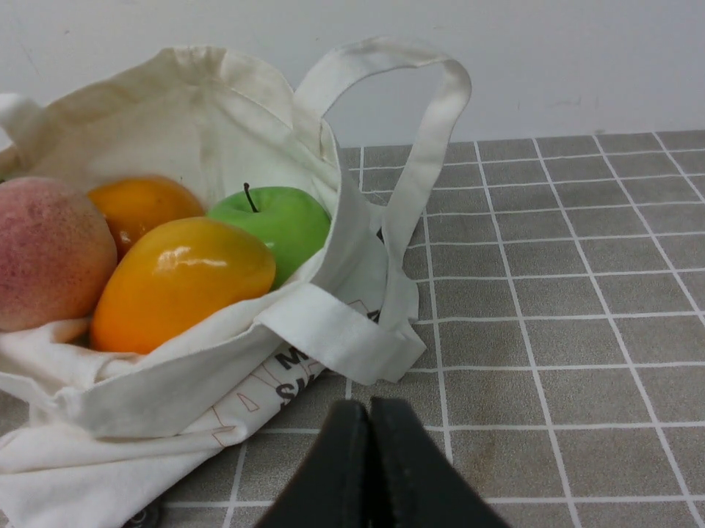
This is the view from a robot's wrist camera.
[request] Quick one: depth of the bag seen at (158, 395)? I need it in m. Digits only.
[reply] 0.264
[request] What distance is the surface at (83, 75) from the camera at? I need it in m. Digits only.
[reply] 0.529
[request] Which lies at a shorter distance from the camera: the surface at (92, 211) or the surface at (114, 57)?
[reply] surface at (92, 211)
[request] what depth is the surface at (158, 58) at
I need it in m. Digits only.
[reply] 0.360
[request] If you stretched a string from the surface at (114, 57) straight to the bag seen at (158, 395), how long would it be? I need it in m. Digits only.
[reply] 0.351
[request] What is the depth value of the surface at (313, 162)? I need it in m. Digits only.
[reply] 0.360
